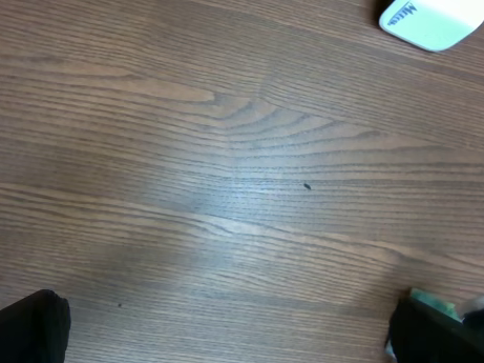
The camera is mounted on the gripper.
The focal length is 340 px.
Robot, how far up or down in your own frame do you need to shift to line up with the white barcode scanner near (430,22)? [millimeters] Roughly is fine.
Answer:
up by 74 mm
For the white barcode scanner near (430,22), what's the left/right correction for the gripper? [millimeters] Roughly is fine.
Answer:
right by 208 mm
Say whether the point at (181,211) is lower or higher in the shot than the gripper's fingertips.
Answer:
higher
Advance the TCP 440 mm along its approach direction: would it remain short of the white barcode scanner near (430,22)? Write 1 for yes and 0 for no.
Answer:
0
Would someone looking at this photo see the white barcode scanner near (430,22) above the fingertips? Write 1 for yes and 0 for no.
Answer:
1
